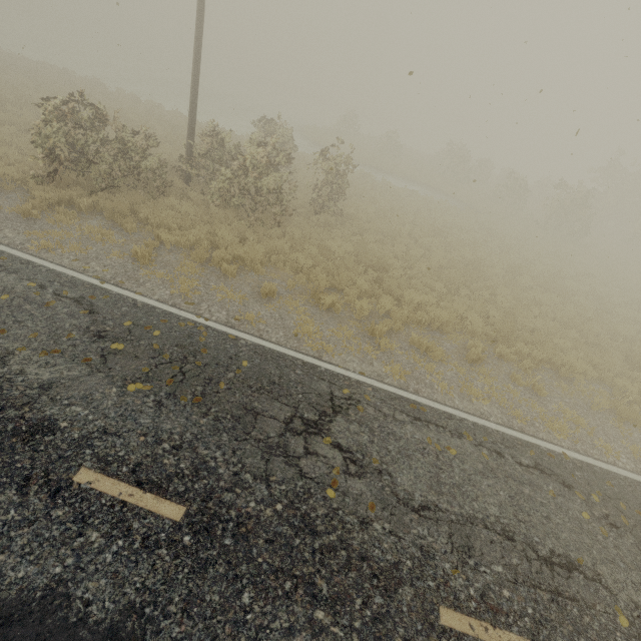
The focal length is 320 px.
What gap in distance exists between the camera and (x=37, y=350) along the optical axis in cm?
549

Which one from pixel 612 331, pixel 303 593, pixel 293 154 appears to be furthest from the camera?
pixel 293 154

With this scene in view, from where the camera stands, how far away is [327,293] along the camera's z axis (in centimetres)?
908

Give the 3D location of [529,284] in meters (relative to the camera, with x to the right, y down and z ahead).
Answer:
(9.48, -1.61, 14.55)

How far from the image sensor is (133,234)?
376 inches

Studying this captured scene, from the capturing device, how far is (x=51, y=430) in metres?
4.55

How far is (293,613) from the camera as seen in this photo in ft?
12.1

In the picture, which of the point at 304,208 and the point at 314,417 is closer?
the point at 314,417

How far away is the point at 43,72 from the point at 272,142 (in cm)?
2334

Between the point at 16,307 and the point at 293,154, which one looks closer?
the point at 16,307

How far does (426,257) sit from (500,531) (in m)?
10.7

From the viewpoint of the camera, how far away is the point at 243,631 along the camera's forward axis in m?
3.48

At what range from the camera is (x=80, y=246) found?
845 centimetres

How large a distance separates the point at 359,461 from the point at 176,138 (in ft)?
62.4

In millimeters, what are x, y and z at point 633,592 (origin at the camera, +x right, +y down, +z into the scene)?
(4719, 4100, 4832)

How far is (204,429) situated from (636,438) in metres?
10.3

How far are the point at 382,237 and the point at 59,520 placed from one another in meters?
13.5

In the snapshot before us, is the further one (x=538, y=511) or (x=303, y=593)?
(x=538, y=511)

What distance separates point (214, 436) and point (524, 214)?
28.9 m

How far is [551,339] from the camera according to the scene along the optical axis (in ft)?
35.1

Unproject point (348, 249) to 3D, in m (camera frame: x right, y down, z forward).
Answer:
(1.03, -2.65, 12.02)

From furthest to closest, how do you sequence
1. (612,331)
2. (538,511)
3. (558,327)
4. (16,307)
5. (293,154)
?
(293,154), (612,331), (558,327), (16,307), (538,511)

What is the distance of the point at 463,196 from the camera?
25.9 metres
